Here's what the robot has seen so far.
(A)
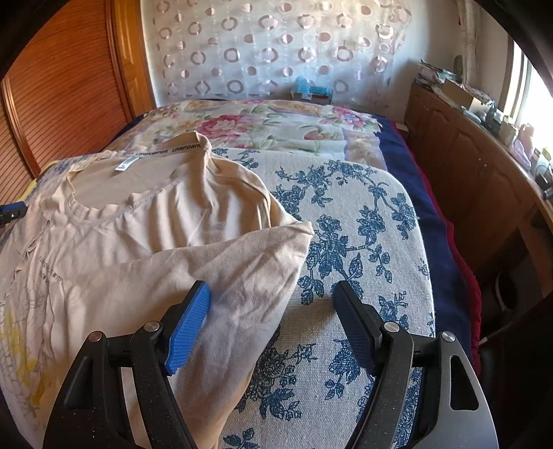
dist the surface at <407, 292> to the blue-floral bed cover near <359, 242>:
5.2 cm
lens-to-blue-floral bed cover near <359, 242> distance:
14.5 cm
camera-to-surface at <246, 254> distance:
12.8 cm
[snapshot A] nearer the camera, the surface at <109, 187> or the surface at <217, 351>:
The surface at <217, 351>
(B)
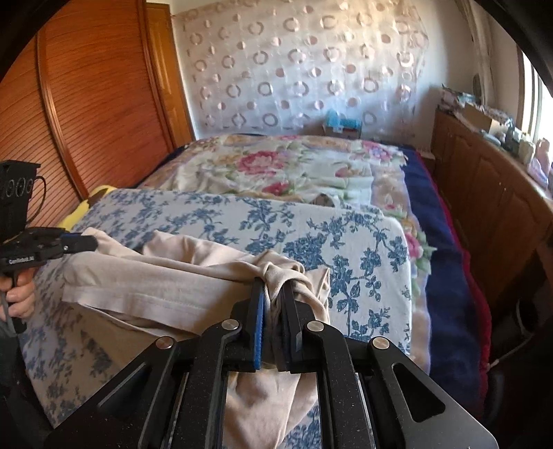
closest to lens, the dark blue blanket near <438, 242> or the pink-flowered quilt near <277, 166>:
The dark blue blanket
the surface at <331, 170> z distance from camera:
94.0 cm
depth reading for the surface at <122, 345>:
12.7 cm
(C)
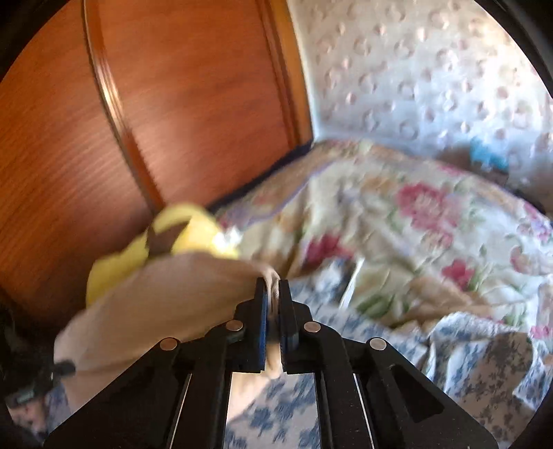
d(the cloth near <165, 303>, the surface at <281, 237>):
45.5 cm
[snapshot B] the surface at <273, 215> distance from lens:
29.7 cm
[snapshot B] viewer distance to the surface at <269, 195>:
80.4 cm
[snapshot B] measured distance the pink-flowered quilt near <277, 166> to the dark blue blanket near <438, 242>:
79.2 cm
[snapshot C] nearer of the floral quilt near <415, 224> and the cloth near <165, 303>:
The cloth
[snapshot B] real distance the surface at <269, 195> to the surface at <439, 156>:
164.2 cm
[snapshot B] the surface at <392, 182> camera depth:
81.5 cm
